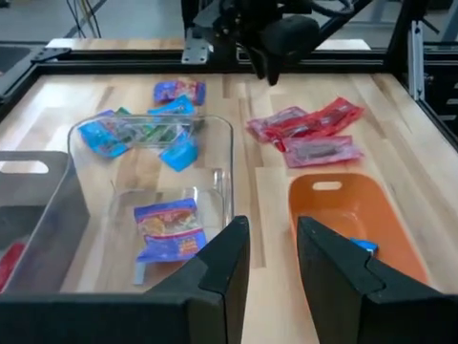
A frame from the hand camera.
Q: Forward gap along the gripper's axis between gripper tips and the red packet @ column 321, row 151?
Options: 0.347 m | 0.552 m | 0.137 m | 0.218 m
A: 0.347 m
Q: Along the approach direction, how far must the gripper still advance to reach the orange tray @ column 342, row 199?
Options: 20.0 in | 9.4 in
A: 9.4 in
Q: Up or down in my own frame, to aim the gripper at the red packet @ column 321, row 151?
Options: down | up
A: down
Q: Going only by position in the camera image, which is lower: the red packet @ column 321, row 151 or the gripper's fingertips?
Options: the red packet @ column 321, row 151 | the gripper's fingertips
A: the gripper's fingertips
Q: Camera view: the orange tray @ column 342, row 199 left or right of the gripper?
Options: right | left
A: right
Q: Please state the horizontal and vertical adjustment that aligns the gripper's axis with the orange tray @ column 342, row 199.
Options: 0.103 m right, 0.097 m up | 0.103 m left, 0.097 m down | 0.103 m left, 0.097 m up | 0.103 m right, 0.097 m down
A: 0.103 m right, 0.097 m down
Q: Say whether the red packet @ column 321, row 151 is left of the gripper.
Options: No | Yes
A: No
